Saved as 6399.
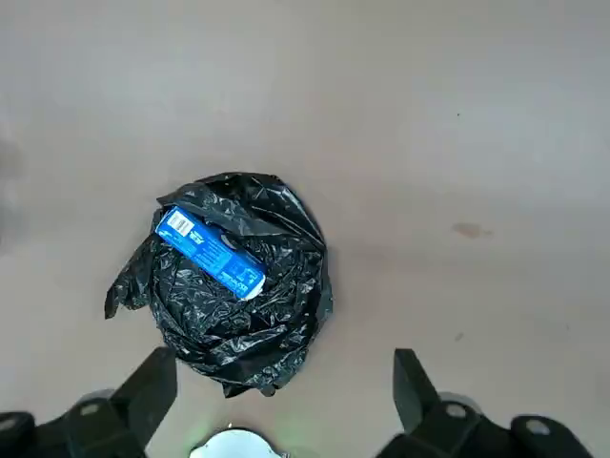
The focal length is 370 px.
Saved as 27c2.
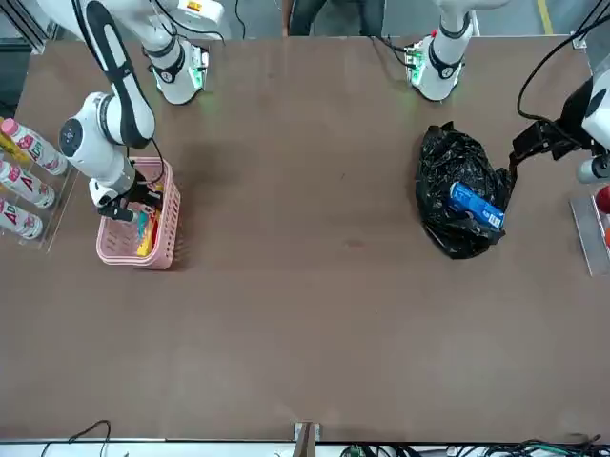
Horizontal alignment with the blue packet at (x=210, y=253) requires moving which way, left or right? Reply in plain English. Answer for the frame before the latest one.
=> Left, no doubt.
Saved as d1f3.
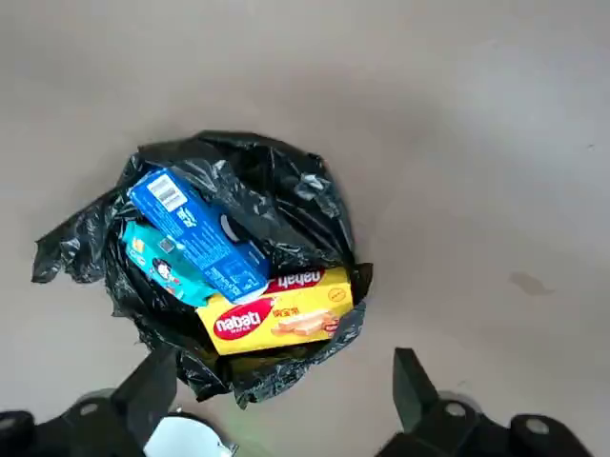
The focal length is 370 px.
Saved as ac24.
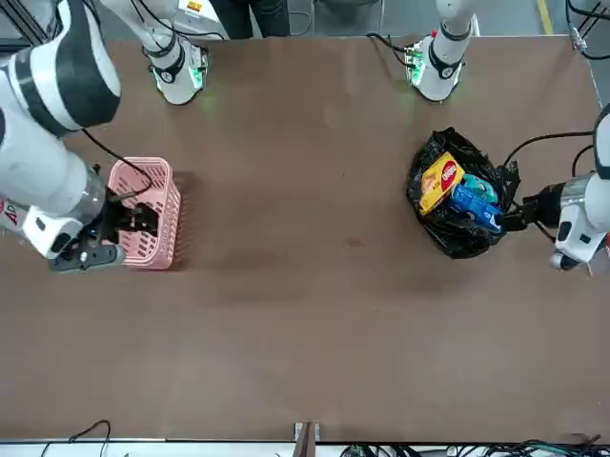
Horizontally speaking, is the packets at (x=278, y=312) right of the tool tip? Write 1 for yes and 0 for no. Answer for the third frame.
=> 0
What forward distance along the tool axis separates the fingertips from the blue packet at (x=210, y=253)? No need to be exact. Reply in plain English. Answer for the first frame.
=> The blue packet at (x=210, y=253): 0.41 m.
